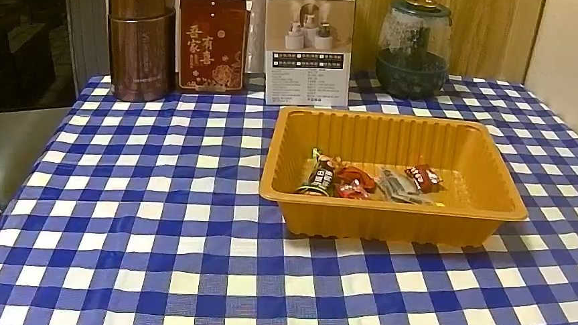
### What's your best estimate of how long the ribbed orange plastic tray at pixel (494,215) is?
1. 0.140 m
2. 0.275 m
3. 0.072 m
2

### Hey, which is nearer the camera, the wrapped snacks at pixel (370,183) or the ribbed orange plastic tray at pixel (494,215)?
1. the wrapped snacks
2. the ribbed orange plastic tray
2

